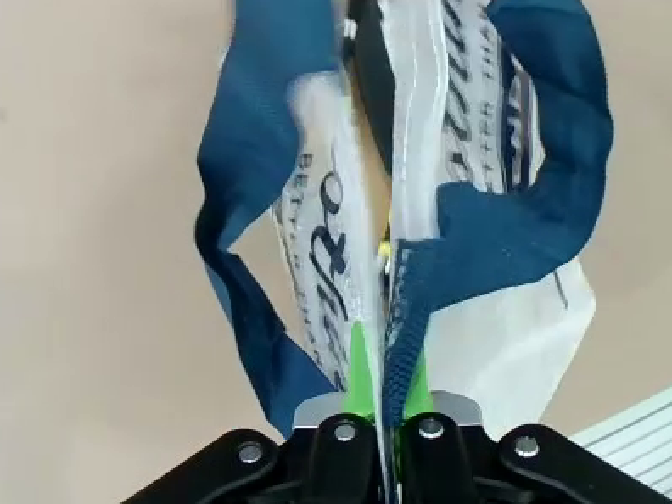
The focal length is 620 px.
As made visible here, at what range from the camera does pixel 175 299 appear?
42.8cm

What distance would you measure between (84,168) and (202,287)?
0.117 m

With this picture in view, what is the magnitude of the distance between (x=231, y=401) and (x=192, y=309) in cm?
7.9

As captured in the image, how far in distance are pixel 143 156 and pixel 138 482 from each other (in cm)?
27.1

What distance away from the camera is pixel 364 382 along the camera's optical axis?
4.93 inches

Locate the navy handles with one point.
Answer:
(548, 124)

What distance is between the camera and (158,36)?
1.226 feet

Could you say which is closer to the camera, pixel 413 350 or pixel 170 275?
pixel 413 350

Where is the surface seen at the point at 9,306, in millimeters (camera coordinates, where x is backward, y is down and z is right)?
(-426, 44, -251)

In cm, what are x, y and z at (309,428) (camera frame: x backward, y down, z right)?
(-11.6, 3.4, -0.6)

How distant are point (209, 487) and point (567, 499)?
60 mm

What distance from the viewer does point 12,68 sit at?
0.374 m

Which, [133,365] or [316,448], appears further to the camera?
[133,365]

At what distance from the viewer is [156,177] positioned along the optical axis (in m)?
0.402

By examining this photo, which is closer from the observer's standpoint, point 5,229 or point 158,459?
point 5,229

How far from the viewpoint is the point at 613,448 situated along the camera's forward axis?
666 mm

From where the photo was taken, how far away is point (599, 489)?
9.0 centimetres

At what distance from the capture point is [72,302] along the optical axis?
0.426 meters
